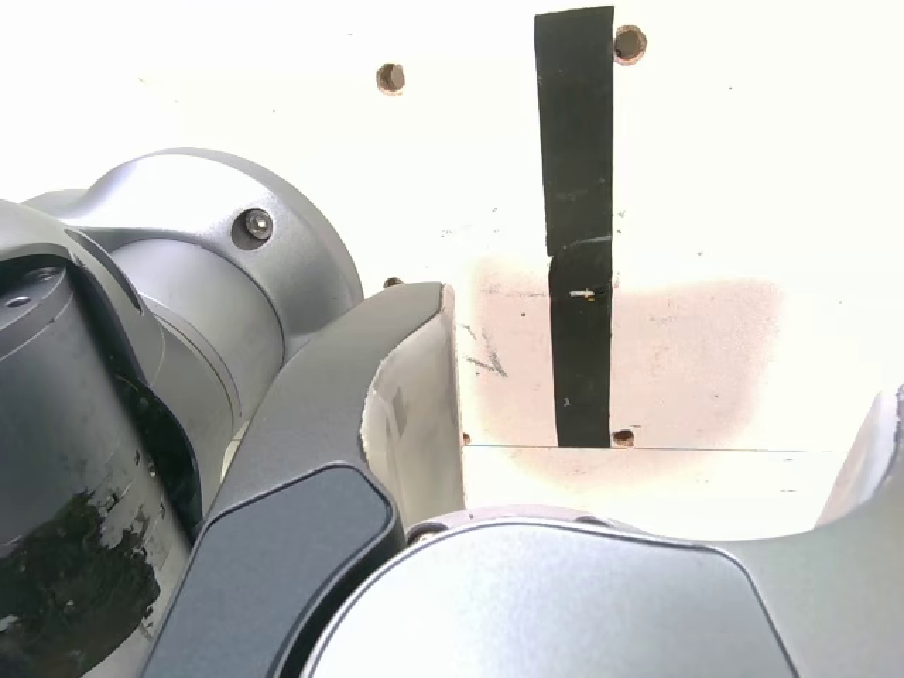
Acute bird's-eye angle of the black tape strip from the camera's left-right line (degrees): 82
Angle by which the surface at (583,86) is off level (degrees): 1
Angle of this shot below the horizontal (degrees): 56
